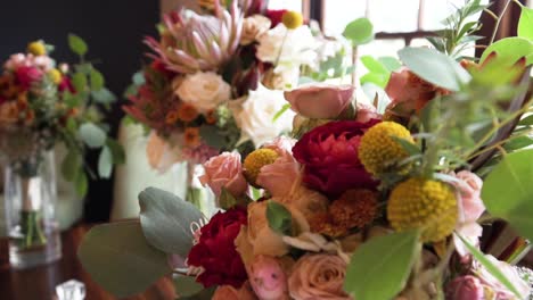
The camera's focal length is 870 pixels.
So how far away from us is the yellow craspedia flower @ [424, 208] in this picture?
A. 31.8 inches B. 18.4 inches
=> B.
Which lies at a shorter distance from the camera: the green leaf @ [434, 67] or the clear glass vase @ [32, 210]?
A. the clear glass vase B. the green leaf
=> B.
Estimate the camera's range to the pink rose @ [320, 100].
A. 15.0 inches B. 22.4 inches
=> B.
